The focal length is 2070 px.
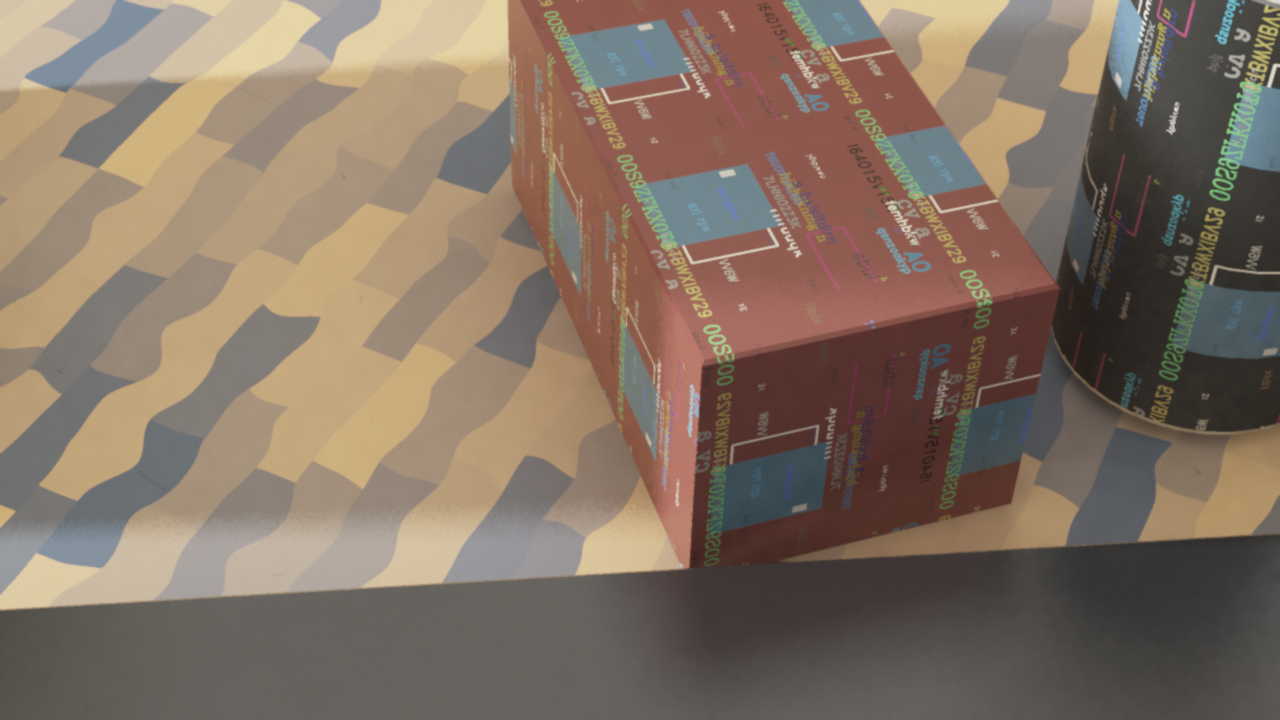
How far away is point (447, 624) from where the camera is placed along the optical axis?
41.2cm

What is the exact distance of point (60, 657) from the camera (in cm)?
40.4

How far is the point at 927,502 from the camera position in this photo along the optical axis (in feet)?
1.45

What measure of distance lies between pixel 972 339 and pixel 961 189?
36 millimetres

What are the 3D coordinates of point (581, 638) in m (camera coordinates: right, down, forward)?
(-0.012, 0.055, 0.410)

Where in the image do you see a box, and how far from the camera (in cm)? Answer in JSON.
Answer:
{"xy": [775, 268], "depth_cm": 40.9}

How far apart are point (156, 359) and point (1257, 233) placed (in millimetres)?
246

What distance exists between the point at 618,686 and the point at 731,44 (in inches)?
5.85

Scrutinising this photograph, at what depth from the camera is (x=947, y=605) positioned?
1.373ft

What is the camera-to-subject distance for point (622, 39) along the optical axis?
463 millimetres

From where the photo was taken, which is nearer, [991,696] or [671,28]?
[991,696]

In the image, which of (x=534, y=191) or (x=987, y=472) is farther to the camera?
(x=534, y=191)

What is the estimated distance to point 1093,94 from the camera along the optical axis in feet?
1.84

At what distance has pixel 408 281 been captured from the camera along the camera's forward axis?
50.1 cm

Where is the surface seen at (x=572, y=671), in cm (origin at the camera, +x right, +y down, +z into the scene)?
(-1.3, 6.1, 40.5)

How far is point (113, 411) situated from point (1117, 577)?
0.733 ft

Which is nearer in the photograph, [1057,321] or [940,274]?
[940,274]

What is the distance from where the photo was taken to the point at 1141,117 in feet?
1.39
